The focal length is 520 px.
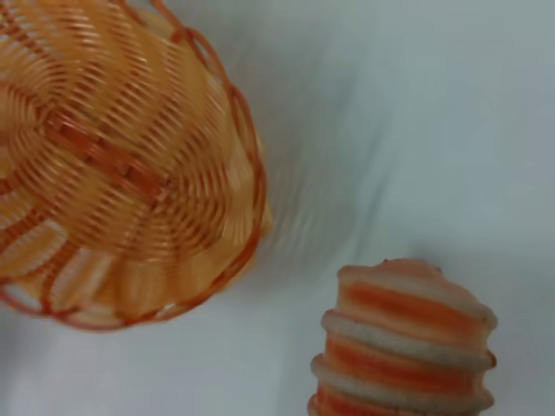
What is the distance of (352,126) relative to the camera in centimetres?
23.6

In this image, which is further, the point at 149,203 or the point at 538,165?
the point at 149,203

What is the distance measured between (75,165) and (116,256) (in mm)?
52

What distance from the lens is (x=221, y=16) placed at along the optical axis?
25.3 cm

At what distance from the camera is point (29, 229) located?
253mm

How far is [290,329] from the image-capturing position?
0.774ft

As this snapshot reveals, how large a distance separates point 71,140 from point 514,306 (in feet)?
0.716

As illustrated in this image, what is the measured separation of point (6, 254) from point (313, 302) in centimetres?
14.0

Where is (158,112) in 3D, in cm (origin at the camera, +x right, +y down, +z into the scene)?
(-6.0, -4.7, 25.3)

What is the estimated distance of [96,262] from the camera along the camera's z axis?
0.248 meters

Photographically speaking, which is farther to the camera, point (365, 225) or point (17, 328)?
point (17, 328)

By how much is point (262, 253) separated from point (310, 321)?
0.124 ft

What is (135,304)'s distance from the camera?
0.733ft

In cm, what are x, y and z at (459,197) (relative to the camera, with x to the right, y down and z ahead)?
(7.4, -0.5, 22.3)

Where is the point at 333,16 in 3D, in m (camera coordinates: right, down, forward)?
(0.023, -0.088, 0.240)

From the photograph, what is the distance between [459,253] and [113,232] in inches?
6.26

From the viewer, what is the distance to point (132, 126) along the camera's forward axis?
257mm

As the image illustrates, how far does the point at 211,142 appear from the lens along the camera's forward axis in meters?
0.244

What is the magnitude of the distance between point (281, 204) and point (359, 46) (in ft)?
0.260

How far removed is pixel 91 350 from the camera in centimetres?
25.9

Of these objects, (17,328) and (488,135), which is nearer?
(488,135)
